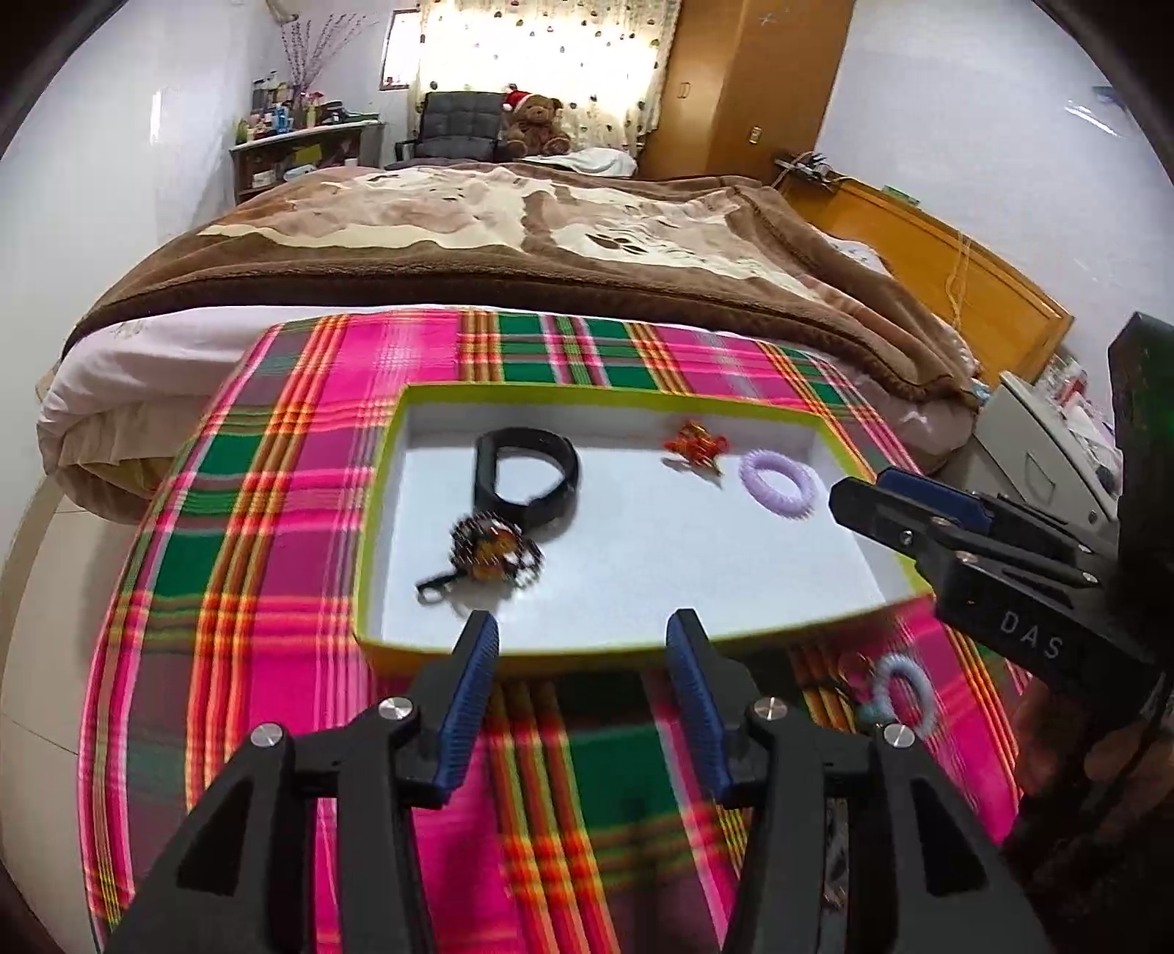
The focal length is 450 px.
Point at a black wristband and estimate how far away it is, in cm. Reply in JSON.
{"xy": [532, 514], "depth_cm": 20.5}
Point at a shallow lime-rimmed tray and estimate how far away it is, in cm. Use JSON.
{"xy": [658, 538], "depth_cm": 22.5}
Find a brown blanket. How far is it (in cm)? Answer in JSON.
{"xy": [706, 253], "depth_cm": 94.4}
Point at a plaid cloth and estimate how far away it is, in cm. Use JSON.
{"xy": [580, 836], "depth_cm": 12.9}
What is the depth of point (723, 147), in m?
1.42
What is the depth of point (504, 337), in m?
0.33
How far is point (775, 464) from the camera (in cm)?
28.1
